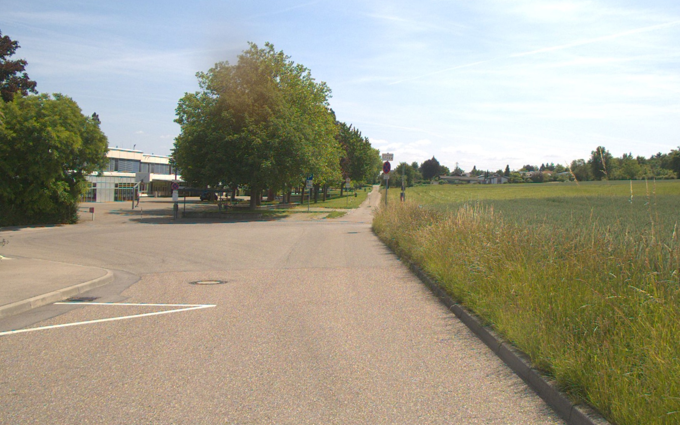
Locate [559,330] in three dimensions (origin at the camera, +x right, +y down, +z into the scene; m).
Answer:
(2.00, 1.02, 5.60)

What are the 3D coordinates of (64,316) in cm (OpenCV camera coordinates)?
(-365, 131, 827)

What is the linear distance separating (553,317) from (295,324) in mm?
3232

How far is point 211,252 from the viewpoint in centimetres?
2061

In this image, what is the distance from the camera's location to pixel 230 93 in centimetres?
5437

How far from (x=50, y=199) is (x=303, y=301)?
40.7 meters

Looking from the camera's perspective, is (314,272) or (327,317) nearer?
(327,317)

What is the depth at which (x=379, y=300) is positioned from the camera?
9.97m

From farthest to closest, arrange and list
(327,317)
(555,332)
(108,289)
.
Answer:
(108,289) → (327,317) → (555,332)

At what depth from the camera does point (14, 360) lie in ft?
19.5

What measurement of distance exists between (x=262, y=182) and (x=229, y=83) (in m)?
14.6

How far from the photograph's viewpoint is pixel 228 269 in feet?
49.8

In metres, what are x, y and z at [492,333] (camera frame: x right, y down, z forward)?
(1.71, 1.30, 6.92)

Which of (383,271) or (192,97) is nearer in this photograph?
(383,271)

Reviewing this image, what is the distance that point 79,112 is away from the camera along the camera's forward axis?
44536 mm

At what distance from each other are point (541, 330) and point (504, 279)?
77.7 inches

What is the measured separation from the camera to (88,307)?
9038 mm

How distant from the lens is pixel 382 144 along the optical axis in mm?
30500

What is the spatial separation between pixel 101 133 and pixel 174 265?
114 feet

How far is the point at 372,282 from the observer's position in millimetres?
12118

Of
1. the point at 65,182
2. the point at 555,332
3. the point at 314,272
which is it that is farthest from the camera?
the point at 65,182

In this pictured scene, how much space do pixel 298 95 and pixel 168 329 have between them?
57.2 m

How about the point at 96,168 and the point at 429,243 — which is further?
the point at 96,168
